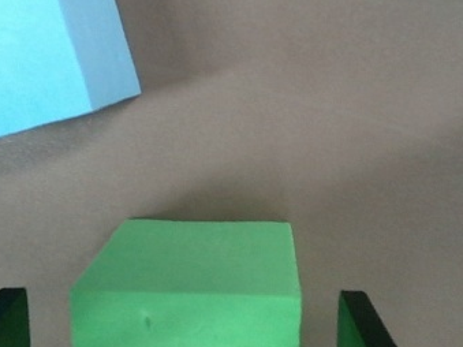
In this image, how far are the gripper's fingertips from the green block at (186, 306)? Close to 0.031 meters.
